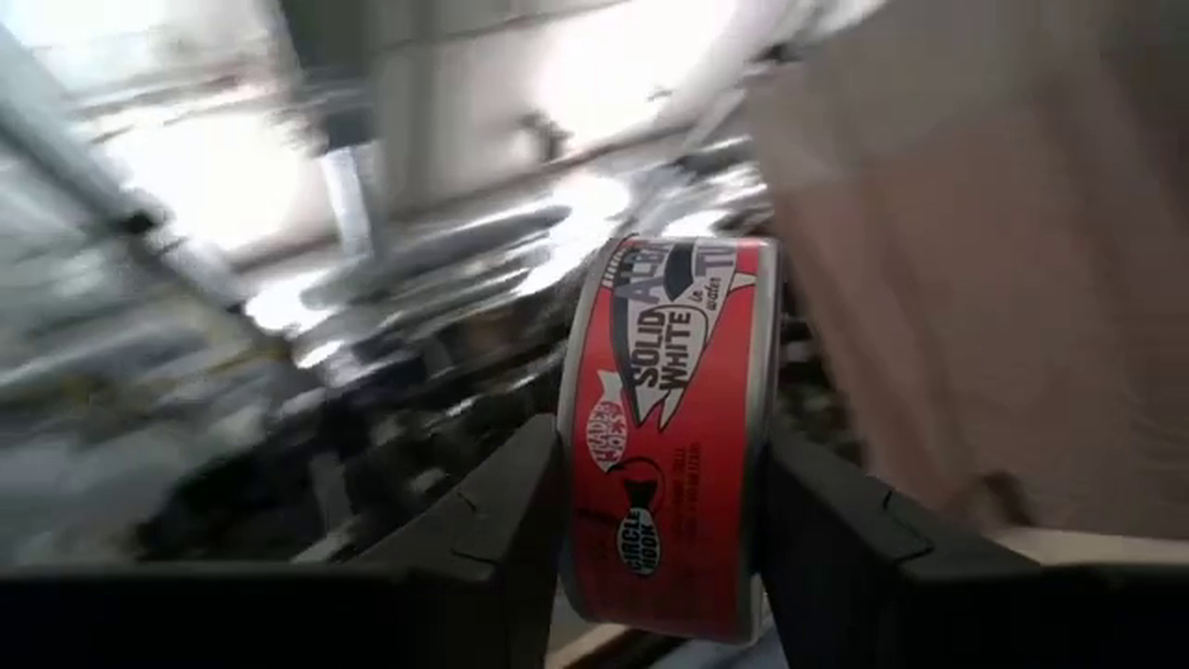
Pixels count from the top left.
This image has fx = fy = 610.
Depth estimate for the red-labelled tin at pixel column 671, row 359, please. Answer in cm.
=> The depth is 9.3 cm.
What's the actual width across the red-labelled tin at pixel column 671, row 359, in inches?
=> Looks like 1.2 in.
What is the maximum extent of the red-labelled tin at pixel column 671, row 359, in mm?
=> Estimated 64 mm.
